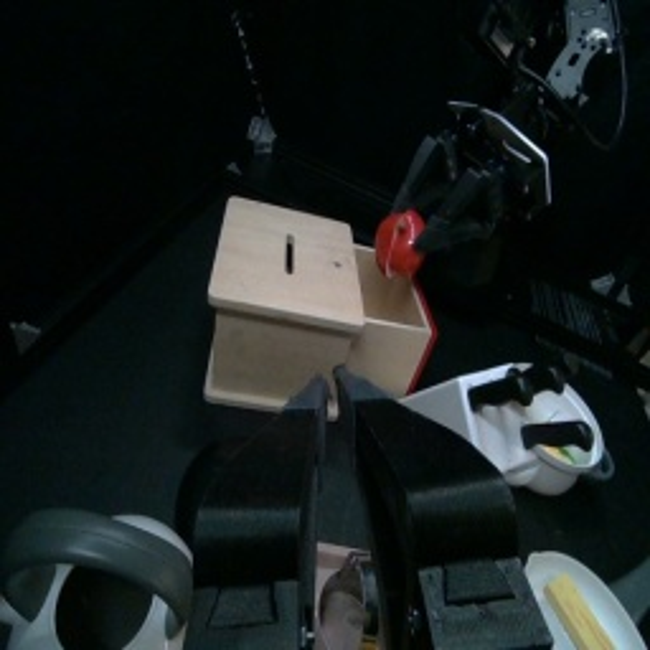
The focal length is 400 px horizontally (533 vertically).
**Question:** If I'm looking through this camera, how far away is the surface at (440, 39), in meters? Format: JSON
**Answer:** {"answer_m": 0.751}

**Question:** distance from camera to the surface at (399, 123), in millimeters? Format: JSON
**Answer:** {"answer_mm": 834}

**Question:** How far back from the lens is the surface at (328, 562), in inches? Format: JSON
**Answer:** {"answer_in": 13.7}

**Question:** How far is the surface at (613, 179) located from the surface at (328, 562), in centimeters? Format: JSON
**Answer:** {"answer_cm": 81.4}

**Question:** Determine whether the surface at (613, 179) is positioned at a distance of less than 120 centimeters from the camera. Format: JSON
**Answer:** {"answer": true}

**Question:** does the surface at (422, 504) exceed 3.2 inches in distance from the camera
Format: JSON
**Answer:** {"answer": false}

